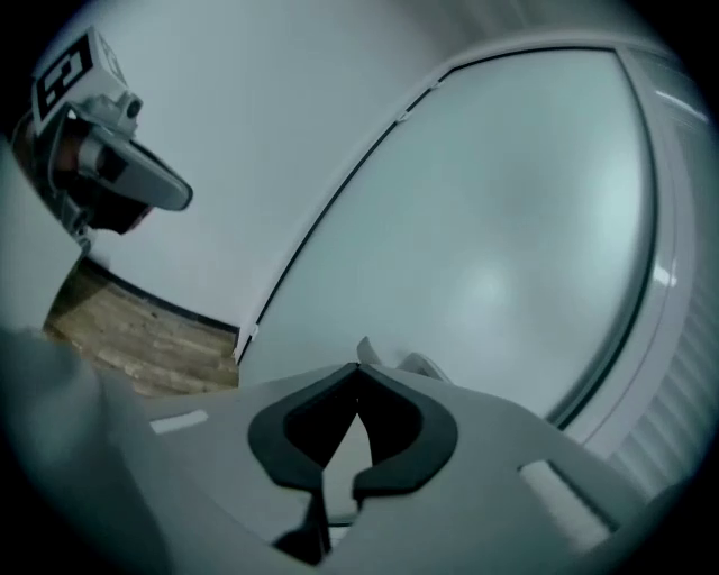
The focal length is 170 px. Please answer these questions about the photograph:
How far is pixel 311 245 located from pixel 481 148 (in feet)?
1.936

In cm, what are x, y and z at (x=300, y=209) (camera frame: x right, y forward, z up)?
(-27.0, 70.1, 33.9)

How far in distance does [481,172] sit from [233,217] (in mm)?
923

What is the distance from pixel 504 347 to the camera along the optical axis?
0.421ft

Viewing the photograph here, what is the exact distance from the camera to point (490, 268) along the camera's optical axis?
0.538ft

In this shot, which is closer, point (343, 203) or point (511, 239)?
point (511, 239)

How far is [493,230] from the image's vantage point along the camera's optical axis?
172mm

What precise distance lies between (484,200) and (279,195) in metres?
0.766

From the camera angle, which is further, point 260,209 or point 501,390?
point 260,209

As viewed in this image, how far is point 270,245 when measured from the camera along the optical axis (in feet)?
2.475

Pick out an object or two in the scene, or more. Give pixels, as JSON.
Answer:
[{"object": "handle", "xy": [425, 365]}]

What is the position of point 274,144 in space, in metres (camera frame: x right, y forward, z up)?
(-0.363, 0.549, 0.594)

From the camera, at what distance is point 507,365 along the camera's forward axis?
0.121 meters

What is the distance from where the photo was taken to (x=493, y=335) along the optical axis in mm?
141

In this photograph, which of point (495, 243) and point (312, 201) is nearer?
point (495, 243)

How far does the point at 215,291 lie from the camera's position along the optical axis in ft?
2.640

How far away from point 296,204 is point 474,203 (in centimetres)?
70.7

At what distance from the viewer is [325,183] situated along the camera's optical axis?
0.667 m
